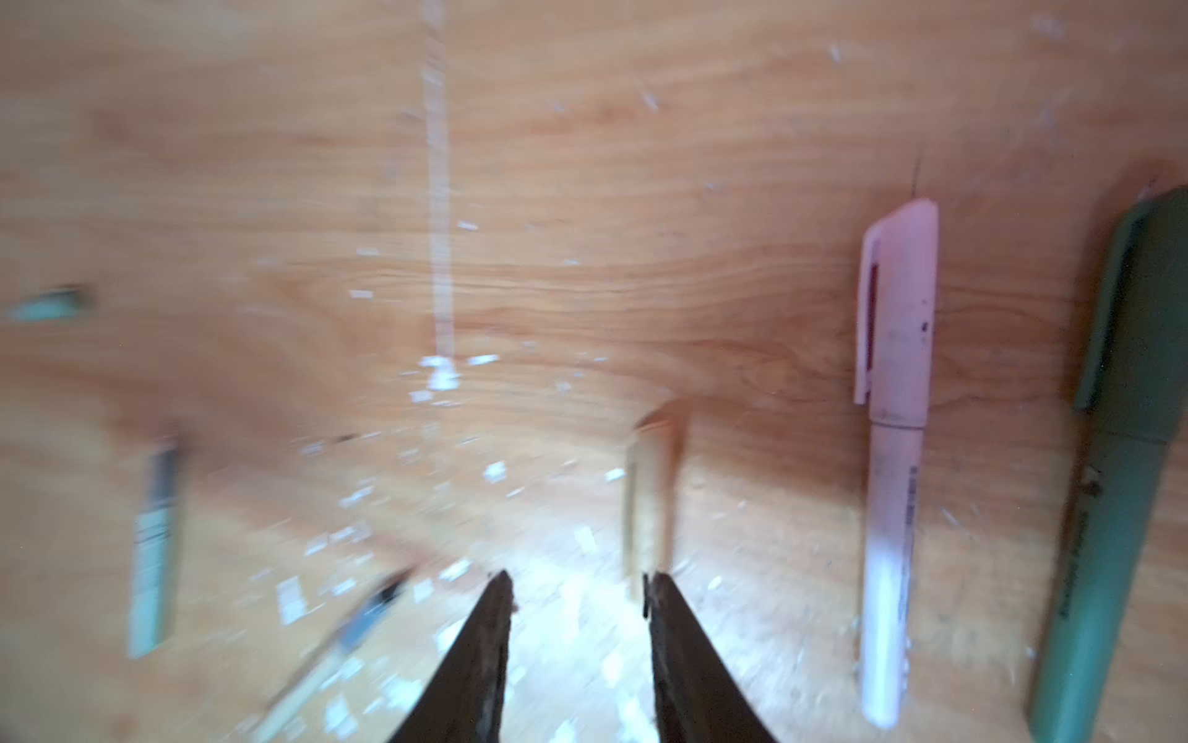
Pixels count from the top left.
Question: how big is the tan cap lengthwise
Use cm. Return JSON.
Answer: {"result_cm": 6.9}

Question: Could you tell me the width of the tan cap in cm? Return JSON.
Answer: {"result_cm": 2.0}

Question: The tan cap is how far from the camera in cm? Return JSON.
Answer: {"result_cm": 15.0}

